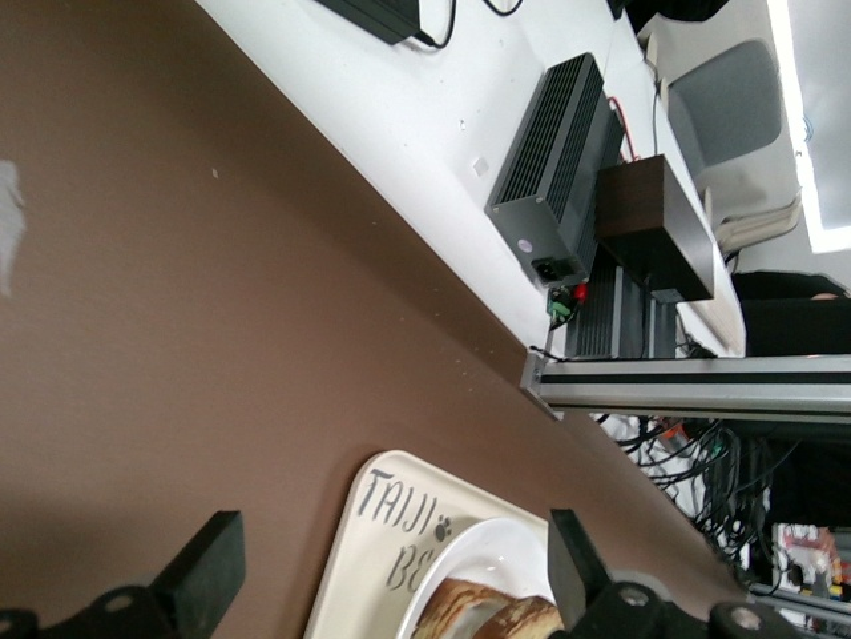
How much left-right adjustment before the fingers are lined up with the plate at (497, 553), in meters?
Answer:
right by 0.066 meters
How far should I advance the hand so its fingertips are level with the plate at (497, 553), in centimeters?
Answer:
approximately 24.4 centimeters
